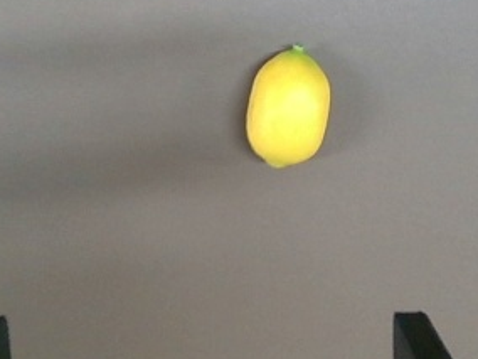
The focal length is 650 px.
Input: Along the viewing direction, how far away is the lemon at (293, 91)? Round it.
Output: 0.46 m
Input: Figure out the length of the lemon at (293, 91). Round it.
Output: 0.09 m
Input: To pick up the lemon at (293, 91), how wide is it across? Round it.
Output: 0.06 m
